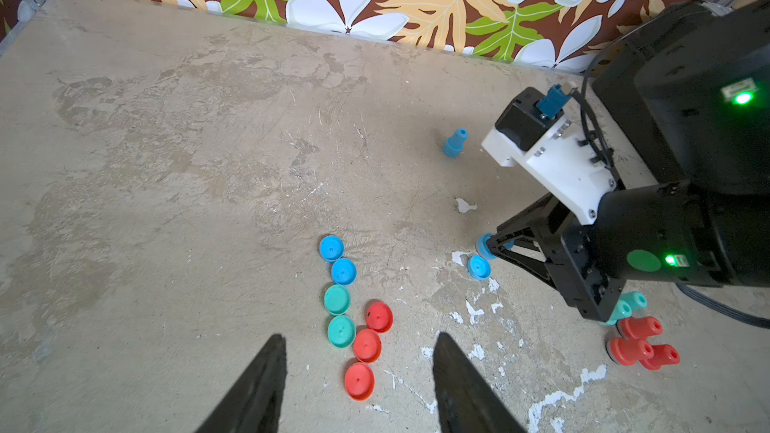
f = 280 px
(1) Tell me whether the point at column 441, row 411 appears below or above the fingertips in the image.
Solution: below
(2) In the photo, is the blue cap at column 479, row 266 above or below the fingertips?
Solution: above
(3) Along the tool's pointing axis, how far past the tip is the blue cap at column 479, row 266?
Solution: approximately 19.9 centimetres
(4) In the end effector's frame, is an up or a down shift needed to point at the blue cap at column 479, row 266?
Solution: down
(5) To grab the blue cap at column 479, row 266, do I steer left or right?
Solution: right
